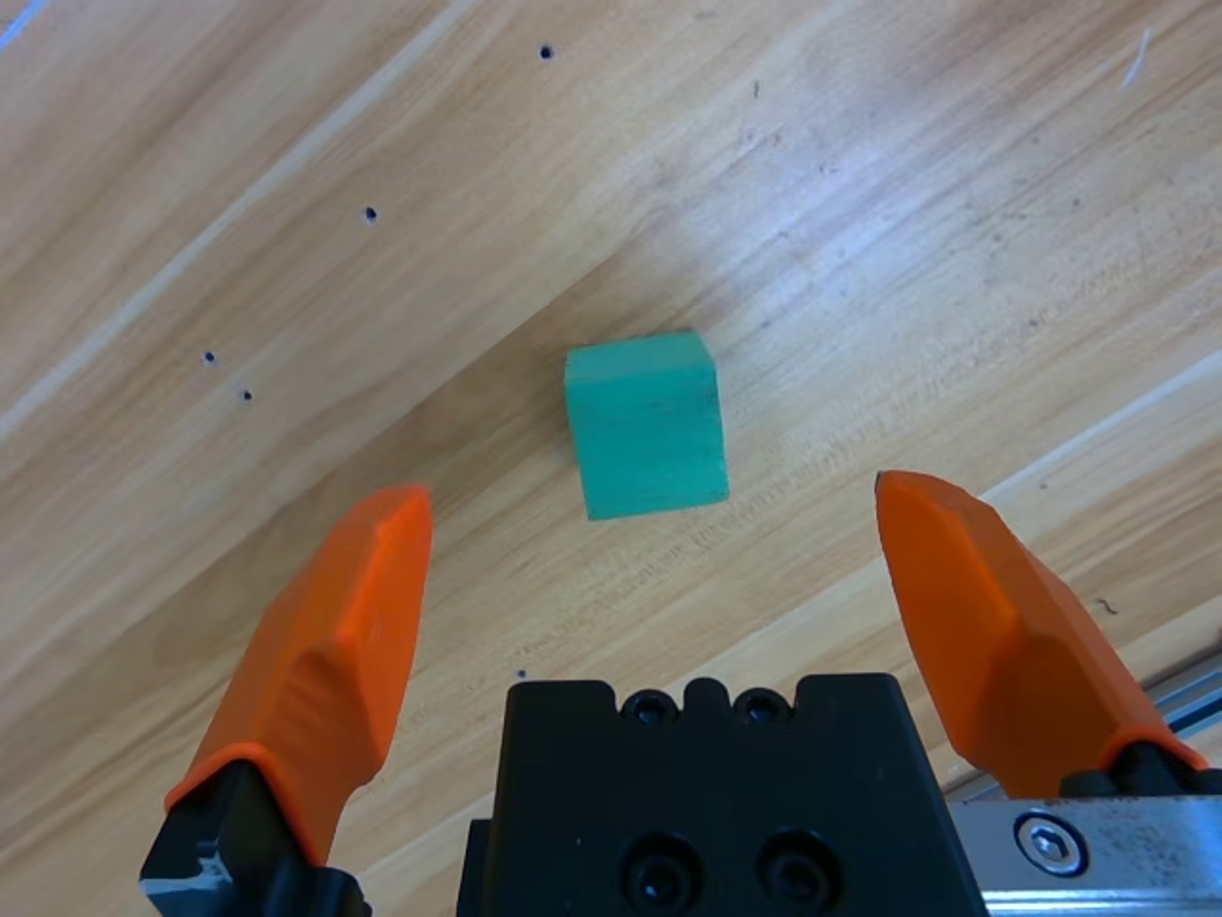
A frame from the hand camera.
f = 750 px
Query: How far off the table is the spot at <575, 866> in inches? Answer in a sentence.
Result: Its height is 7.4 in.
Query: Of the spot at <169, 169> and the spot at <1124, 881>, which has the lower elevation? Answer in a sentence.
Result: The spot at <169, 169> is lower.
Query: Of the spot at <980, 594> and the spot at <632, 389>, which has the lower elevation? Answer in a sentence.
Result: The spot at <632, 389> is lower.
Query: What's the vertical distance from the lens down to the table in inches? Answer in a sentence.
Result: The camera is at 9.1 in.
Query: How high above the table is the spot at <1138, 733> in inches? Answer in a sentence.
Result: Its height is 6.6 in.
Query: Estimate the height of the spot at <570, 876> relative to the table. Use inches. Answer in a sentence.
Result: Its height is 7.4 in.
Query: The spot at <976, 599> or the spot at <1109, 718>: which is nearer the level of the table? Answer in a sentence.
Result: It's the spot at <976, 599>.
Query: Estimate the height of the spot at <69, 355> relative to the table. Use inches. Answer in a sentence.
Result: It's 0.0 in up.
